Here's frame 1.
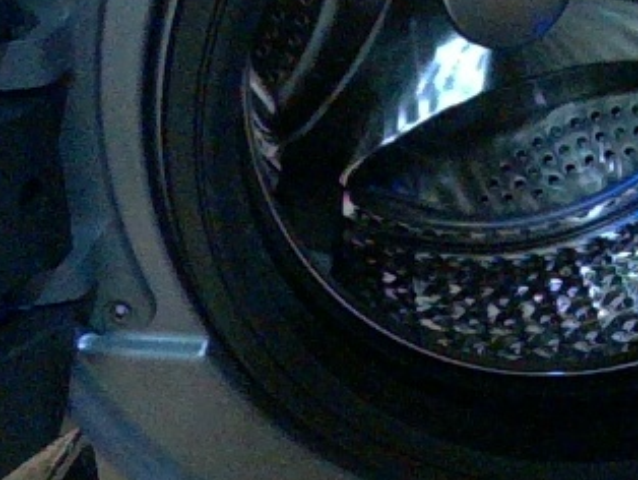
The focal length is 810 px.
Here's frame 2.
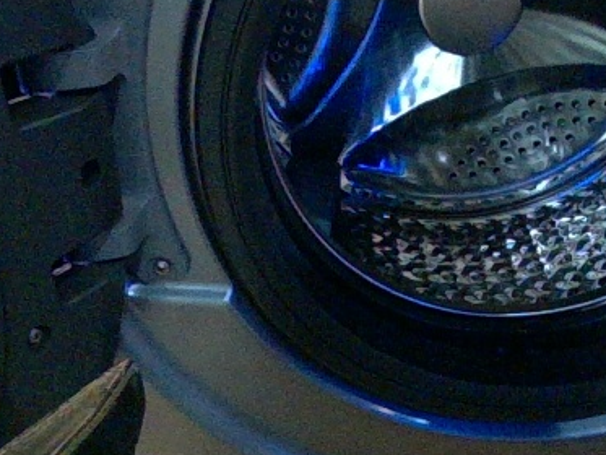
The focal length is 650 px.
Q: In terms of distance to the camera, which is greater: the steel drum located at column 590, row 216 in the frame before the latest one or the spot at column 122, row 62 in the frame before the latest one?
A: The steel drum located at column 590, row 216 in the frame before the latest one
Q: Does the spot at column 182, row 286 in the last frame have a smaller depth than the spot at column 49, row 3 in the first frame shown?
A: No
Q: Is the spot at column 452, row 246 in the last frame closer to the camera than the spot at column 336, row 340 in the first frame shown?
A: No
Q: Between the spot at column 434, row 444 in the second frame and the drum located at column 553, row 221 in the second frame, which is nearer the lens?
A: The spot at column 434, row 444 in the second frame
